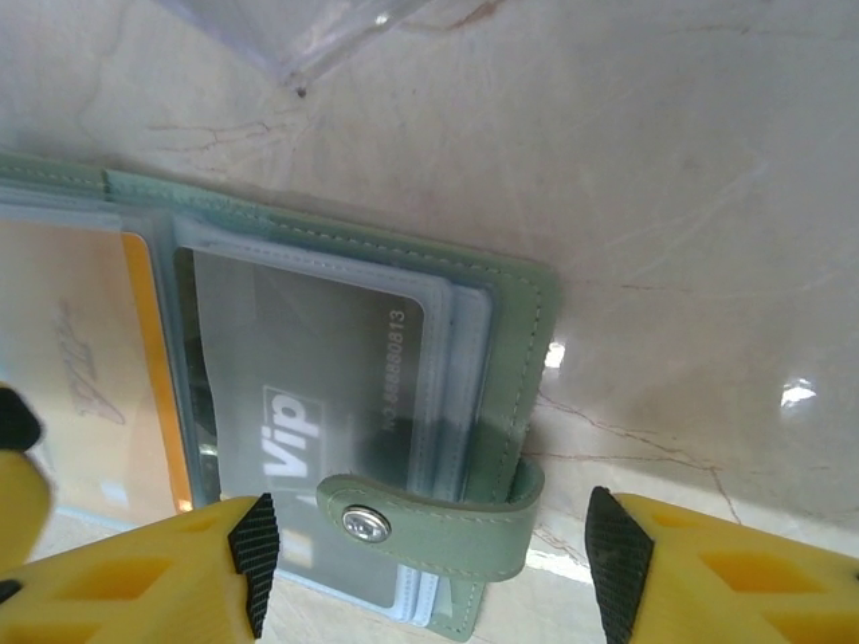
<question>How should the gripper move sideways to line up with the dark grey credit card located at (312, 358): to the left or to the right?</question>
<answer>Left.</answer>
<question>To land on the dark grey credit card located at (312, 358), should the sage-green card holder located at (431, 499) move up or down on screen?</question>
<answer>Up.</answer>
<question>Would the gripper fingertips undershoot the dark grey credit card located at (312, 358) given a forward move of 4 centimetres? (Y/N)</question>
<answer>N.</answer>
